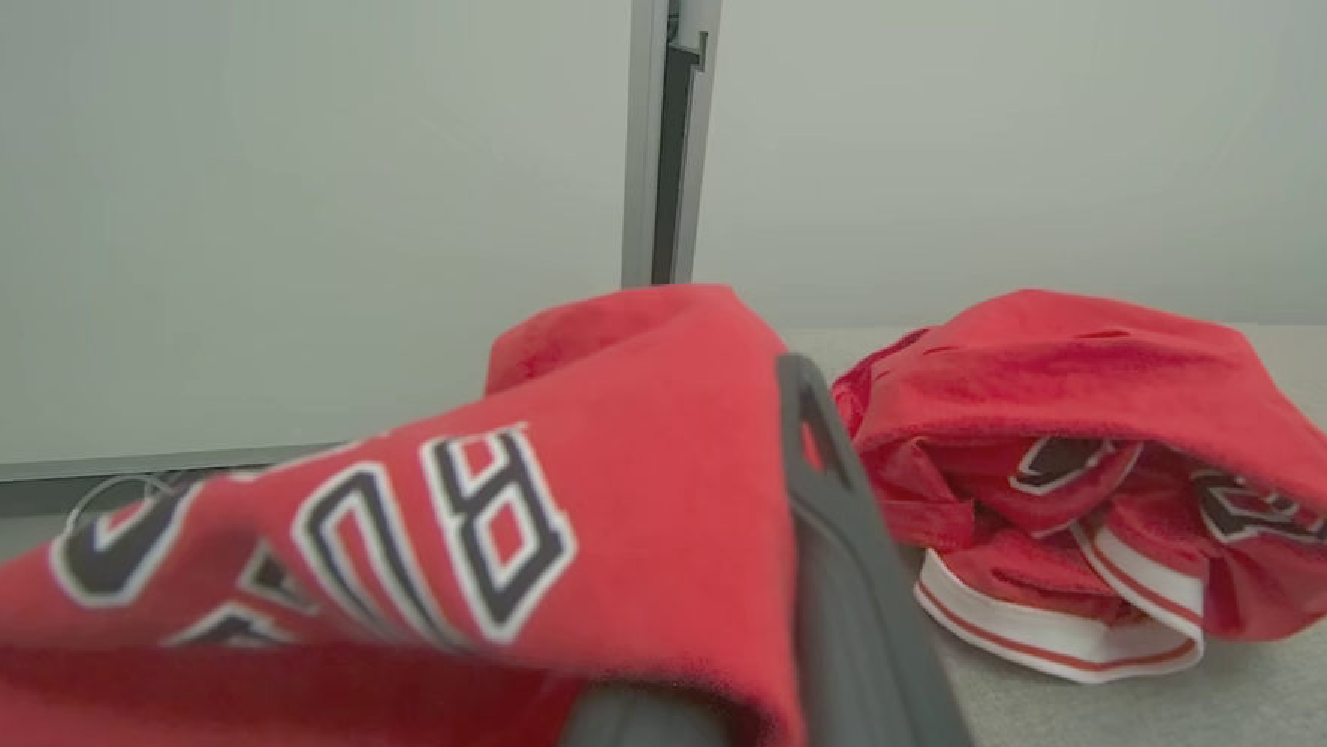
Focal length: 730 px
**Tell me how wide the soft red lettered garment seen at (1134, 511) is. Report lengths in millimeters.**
123 mm.

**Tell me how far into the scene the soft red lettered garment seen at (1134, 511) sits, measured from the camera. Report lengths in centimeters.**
22.7 cm.

